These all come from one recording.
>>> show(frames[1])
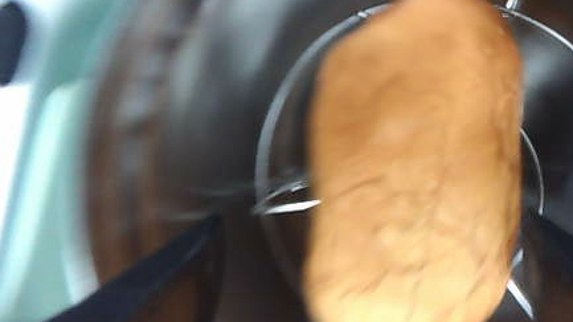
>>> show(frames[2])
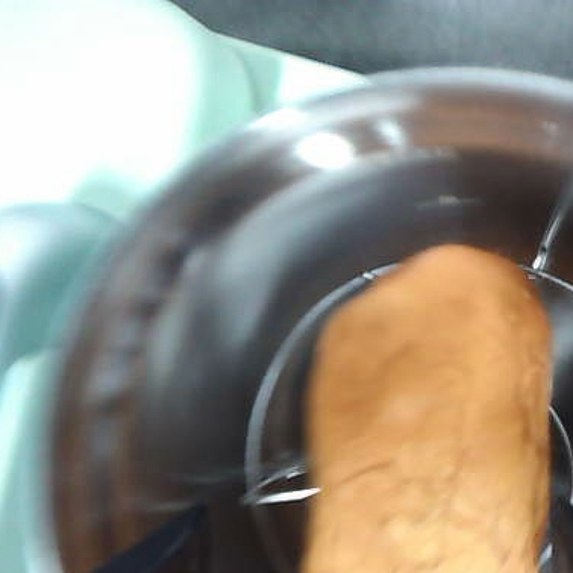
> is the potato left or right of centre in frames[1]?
Right.
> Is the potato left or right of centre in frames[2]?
Right.
